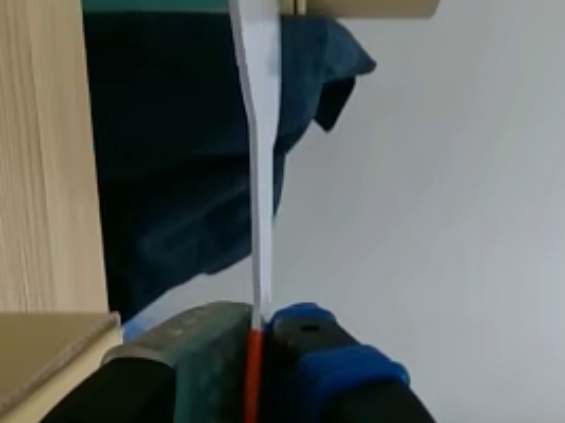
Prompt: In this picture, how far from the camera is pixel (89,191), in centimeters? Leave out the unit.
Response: 47.9

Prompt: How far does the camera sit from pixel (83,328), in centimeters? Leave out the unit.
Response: 20.4

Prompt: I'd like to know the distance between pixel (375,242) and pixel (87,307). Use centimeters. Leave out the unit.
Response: 119.5

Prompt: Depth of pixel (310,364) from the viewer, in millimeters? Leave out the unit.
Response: 102

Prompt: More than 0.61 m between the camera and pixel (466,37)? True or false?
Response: True.

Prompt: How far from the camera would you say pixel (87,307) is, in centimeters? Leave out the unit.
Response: 46.7

